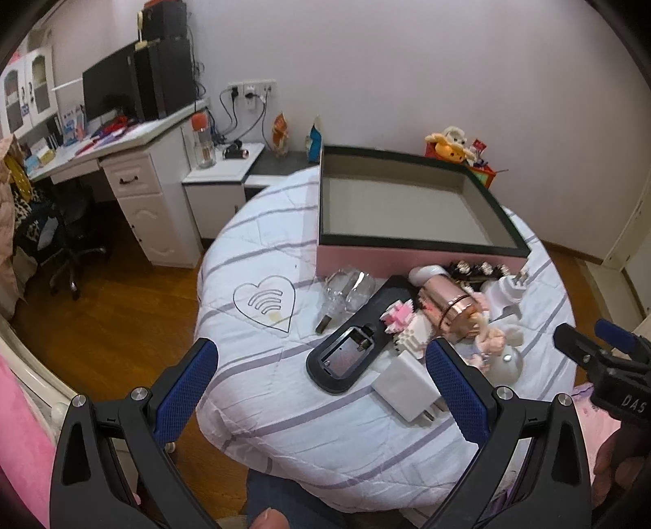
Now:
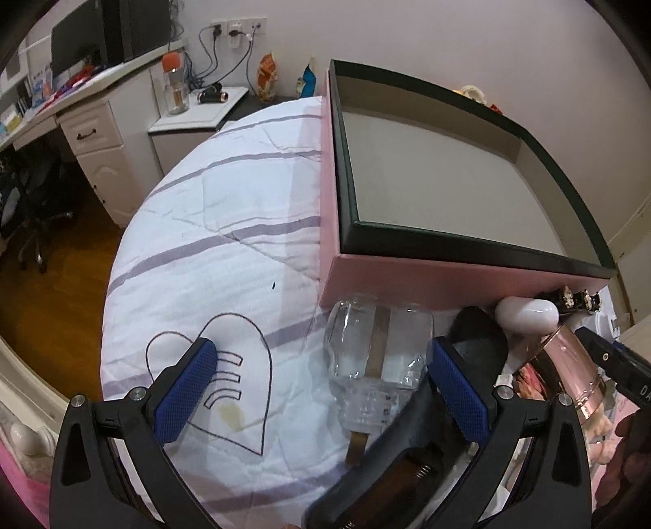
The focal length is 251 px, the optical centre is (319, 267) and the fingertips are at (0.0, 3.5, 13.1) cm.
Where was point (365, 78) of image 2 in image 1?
[347, 155]
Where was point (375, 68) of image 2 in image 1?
[355, 148]
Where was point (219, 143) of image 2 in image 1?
[261, 202]
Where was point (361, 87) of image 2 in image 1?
[344, 161]
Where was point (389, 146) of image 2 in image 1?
[359, 198]
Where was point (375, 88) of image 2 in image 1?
[355, 161]
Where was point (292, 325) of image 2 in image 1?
[304, 280]
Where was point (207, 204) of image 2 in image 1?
[261, 234]
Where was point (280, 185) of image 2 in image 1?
[297, 225]
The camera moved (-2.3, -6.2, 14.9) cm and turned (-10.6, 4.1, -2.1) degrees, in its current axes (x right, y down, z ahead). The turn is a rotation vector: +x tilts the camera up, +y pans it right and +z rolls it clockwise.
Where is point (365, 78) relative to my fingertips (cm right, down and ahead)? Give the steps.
Same point in image 1: (347, 155)
Lens distortion: too large to triangulate
Depth ≈ 20.6 cm
Right of the camera ≈ 4.9 cm
Down from the camera ≈ -19.9 cm
From the fingertips = (right, down, depth) - fingertips = (4.9, -19.9, 20.6) - (0.0, 3.5, 13.1) = (4.9, -23.4, 7.5) cm
Between the fingers? no
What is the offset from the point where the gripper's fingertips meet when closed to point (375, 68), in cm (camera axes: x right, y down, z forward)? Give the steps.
Same point in image 1: (355, 148)
Lens distortion: too large to triangulate
Depth ≈ 19.7 cm
Right of the camera ≈ 5.9 cm
Down from the camera ≈ -20.8 cm
From the fingertips = (right, down, depth) - fingertips = (5.9, -20.8, 19.7) - (0.0, 3.5, 13.1) = (5.9, -24.3, 6.6) cm
Between the fingers? no
